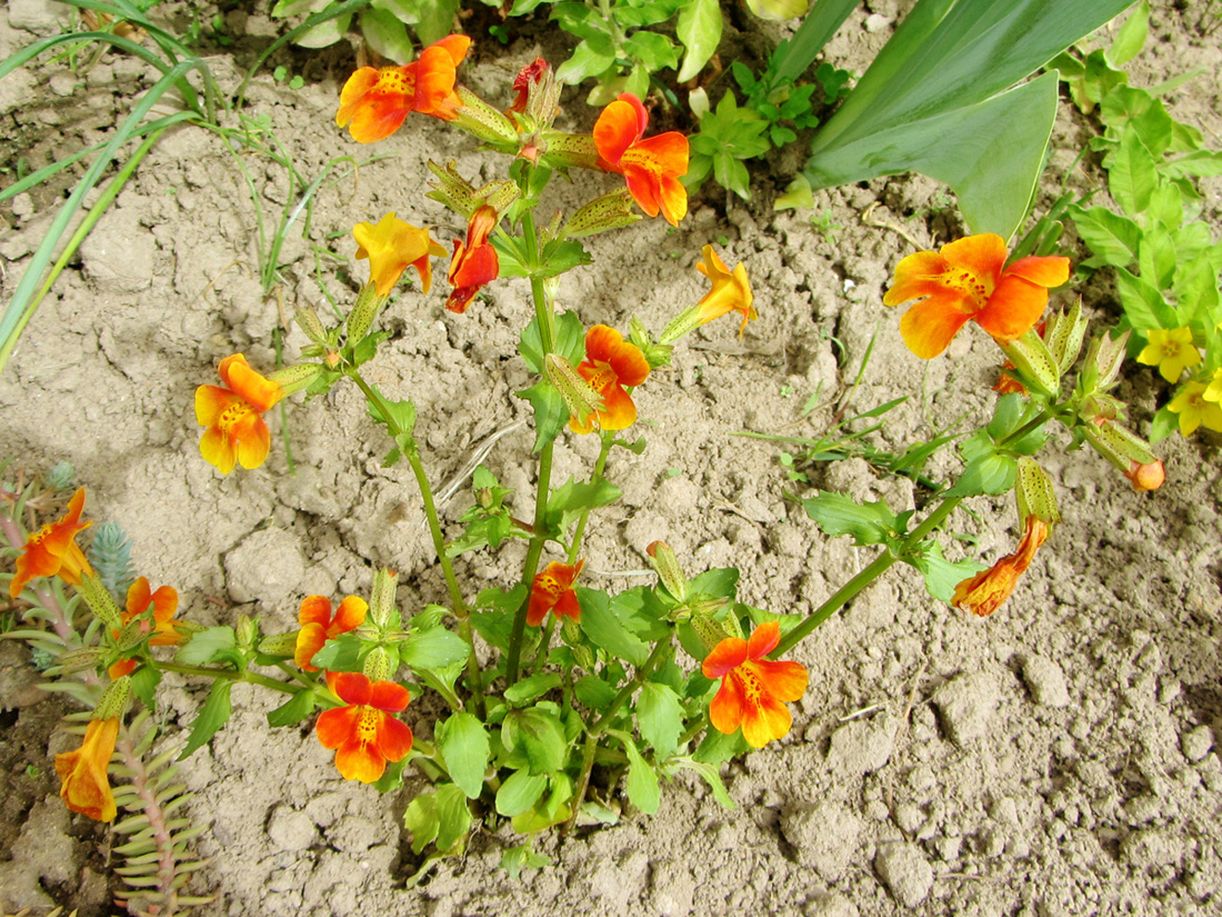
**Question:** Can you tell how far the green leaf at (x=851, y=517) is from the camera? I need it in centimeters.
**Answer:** 23.9 cm

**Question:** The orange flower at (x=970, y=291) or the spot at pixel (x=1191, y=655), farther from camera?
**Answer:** the spot at pixel (x=1191, y=655)

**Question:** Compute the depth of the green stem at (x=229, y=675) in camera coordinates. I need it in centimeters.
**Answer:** 24.3 cm

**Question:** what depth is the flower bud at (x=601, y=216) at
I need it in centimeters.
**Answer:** 22.9 cm

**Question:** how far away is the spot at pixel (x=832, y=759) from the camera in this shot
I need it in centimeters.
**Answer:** 31.9 cm

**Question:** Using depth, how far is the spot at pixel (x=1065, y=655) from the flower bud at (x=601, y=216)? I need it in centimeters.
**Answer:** 22.0 cm

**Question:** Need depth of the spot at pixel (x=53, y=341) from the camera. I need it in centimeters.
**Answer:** 35.9 cm

